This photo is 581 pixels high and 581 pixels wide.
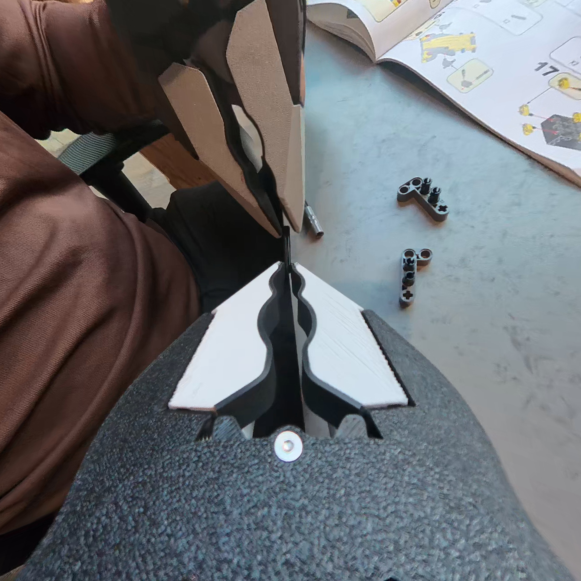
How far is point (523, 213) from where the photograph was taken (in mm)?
130

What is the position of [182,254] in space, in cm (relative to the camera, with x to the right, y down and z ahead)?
(-15.2, -5.1, 34.5)

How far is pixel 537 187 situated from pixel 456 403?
141 millimetres

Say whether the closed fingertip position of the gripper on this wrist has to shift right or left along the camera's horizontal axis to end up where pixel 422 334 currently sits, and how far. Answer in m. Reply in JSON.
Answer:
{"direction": "right", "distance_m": 0.070}

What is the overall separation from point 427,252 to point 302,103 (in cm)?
10.2

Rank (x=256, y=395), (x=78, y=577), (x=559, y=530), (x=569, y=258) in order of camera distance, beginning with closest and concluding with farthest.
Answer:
(x=78, y=577)
(x=256, y=395)
(x=559, y=530)
(x=569, y=258)

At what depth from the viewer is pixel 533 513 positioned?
0.317ft

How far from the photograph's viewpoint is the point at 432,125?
164 mm

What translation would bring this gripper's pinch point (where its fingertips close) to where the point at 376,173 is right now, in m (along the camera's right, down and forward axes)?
(0.059, -0.066, 0.015)

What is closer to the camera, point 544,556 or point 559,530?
point 544,556

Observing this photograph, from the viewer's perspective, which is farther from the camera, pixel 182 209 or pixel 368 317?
pixel 182 209

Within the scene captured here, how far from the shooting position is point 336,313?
9.6 centimetres

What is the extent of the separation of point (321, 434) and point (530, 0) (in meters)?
0.298

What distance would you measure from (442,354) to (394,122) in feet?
0.531

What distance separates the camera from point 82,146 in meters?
0.364

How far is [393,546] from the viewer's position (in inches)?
1.54

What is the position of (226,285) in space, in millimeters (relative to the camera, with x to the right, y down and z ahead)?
(-85, -6, 323)

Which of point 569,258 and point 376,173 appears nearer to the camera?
point 569,258

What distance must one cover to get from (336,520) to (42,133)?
17.84 inches

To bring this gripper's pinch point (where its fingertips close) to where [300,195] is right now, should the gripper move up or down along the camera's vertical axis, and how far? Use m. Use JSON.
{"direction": "up", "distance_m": 0.041}

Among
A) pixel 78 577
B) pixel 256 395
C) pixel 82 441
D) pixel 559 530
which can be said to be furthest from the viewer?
pixel 82 441

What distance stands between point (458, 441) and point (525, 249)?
0.120 m

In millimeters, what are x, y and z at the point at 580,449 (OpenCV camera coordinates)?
(116, 64, 97)

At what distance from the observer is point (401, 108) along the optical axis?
17.7 cm

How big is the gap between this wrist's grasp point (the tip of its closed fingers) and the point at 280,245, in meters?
0.196

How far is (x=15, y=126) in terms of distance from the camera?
0.742 feet

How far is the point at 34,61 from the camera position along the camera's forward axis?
9.28 inches
